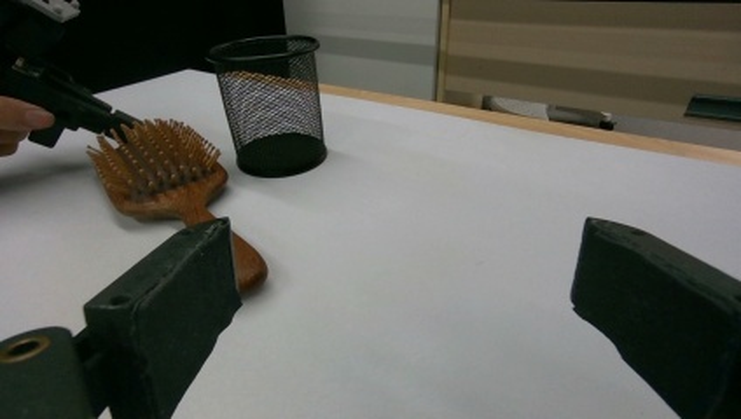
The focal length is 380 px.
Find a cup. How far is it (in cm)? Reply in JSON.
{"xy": [266, 65], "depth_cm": 27.4}
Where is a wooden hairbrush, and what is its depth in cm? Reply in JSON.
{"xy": [163, 177], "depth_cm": 28.5}
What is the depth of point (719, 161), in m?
0.356
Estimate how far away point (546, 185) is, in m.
0.299
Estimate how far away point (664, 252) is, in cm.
7.7
